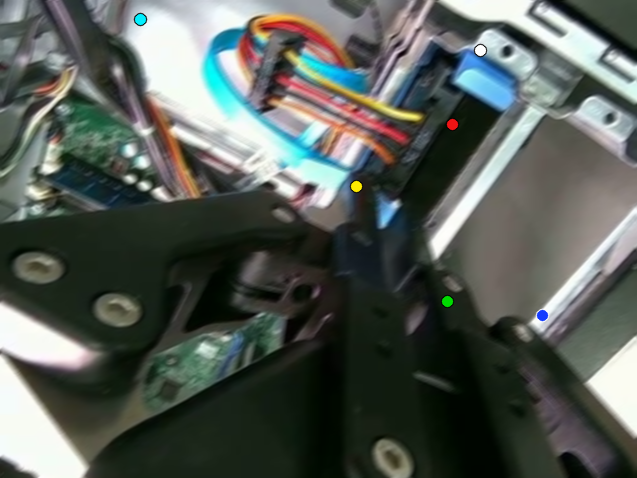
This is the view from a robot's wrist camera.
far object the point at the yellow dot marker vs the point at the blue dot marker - The point at the blue dot marker.
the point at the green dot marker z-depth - 11 centimeters.
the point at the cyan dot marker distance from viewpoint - 29 centimeters.
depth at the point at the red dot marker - 15 centimeters.
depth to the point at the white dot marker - 13 centimeters.
